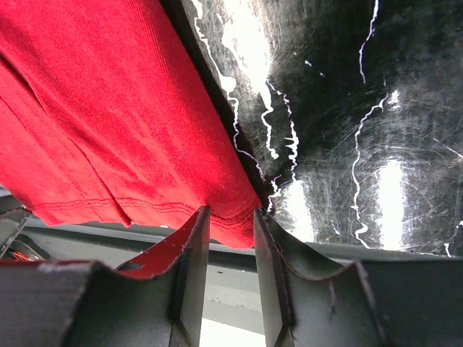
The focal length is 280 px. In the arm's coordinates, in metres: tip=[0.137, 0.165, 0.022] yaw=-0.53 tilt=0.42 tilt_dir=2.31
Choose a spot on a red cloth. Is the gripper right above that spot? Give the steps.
Red cloth: at (113, 135)
Spot straight below the gripper: (231, 212)
Offset right in the image ≈ -0.073 m
Offset up in the image ≈ 0.027 m
Image right, in the arm's axes = (cos(yaw), sin(yaw)) = (cos(-0.53), sin(-0.53)) = (0.863, -0.506)
Image up, in the arm's axes = (-sin(yaw), cos(yaw)) = (0.506, 0.863)
Move = offset right × image right + offset up × image up = -0.073 × (0.863, -0.506) + 0.027 × (0.506, 0.863) = (-0.049, 0.060) m
Target = tip + move = (0.137, 0.165) + (-0.049, 0.060) = (0.088, 0.225) m
Distance to move = √((-0.049)² + 0.060²) = 0.077 m
Lined up (within 0.02 m)? 0.077 ≥ 0.02, so no
